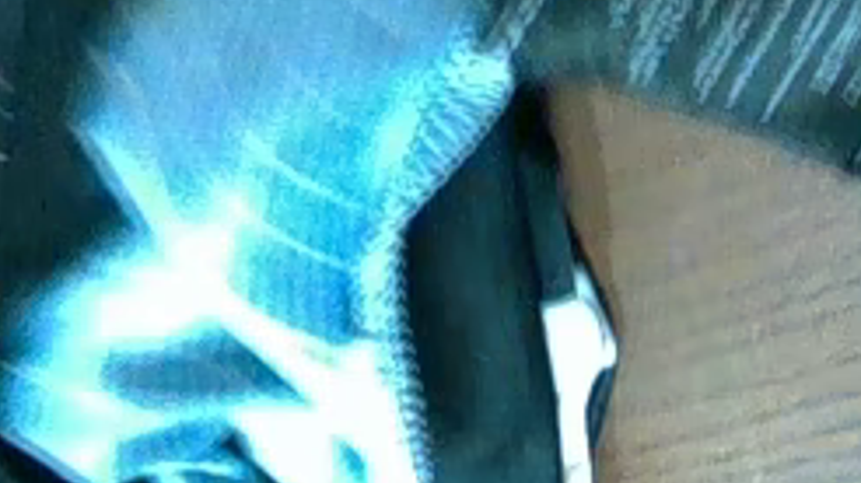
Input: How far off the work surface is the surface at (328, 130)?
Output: Its height is 1.3 inches.
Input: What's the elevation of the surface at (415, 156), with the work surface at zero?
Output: Its height is 1.1 inches.
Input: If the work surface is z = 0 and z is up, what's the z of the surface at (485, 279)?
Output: It's 0.8 inches up.
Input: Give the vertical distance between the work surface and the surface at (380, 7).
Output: Its height is 1.2 inches.
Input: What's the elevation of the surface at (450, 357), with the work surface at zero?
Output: It's 0.9 inches up.
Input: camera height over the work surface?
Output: It's 5.0 inches up.
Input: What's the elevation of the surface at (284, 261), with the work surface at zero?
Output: It's 1.4 inches up.
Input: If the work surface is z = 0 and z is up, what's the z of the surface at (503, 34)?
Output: It's 1.0 inches up.
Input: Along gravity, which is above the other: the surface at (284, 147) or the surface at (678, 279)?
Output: It's the surface at (284, 147).
